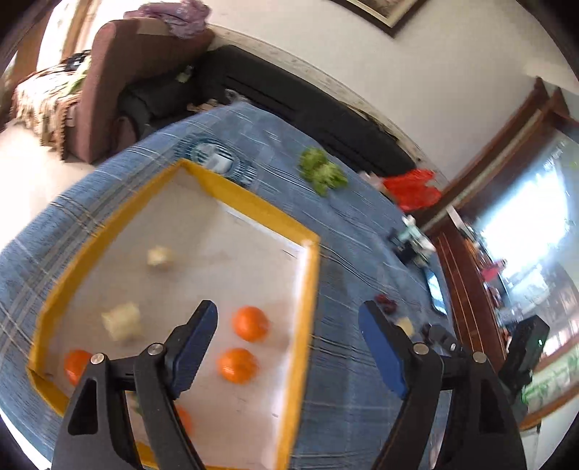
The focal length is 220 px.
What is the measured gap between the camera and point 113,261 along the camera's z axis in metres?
0.17

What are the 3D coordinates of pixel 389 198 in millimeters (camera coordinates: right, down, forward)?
(605, -268, 1220)

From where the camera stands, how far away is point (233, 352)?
17.6 cm

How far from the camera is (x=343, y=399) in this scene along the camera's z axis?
0.22 m

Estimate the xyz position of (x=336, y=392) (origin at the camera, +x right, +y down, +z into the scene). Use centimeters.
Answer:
(6.0, 18.6, 22.7)

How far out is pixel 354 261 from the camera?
1.312 ft

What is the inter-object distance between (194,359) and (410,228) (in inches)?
23.29

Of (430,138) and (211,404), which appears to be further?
(430,138)

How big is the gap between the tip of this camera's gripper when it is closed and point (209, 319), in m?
0.05

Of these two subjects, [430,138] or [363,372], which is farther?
[430,138]

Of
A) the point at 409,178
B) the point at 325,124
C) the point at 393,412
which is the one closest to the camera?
the point at 393,412

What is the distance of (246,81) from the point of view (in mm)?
1166

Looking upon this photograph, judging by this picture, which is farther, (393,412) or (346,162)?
(346,162)

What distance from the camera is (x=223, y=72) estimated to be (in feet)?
3.67

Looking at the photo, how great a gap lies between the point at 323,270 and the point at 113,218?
0.29 meters

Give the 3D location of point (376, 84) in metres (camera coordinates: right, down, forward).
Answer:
(0.643, -1.165, 1.228)

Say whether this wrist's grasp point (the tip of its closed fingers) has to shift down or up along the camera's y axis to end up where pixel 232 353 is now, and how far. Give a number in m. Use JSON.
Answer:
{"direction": "down", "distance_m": 0.062}

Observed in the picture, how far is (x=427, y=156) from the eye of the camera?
4.923 feet

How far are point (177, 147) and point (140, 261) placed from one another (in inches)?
8.73

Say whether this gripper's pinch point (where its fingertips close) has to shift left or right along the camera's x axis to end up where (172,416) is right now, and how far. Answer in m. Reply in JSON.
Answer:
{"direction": "left", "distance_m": 0.032}

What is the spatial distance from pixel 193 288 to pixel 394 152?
1.63 metres

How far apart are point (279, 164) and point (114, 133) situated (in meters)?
1.23

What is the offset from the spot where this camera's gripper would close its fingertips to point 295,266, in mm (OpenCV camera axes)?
(9, -2, 185)

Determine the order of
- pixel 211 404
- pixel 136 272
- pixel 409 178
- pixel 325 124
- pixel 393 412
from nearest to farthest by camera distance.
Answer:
pixel 211 404, pixel 136 272, pixel 393 412, pixel 409 178, pixel 325 124

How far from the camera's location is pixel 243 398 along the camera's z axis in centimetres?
17.2

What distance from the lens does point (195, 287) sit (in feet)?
0.71

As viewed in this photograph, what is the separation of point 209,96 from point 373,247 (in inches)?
53.92
